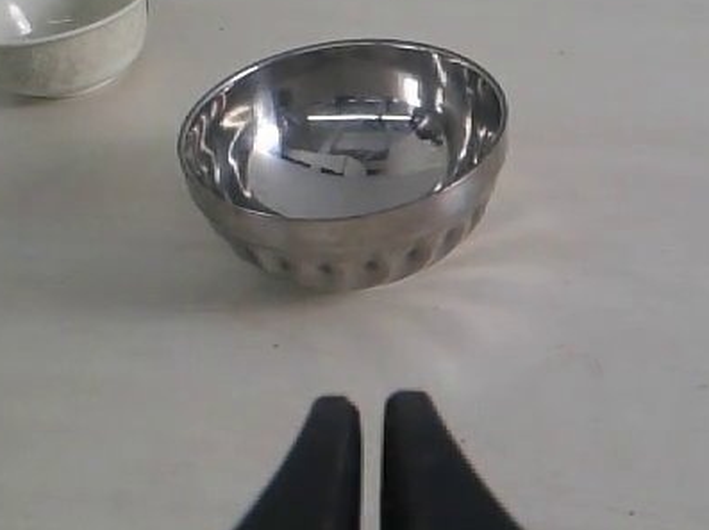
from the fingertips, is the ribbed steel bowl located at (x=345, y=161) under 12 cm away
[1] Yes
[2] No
[2] No
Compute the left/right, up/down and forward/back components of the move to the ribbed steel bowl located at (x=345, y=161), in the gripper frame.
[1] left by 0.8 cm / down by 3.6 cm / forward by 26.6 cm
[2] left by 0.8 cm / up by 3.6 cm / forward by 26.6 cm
[1] left by 0.8 cm / down by 3.6 cm / forward by 26.6 cm
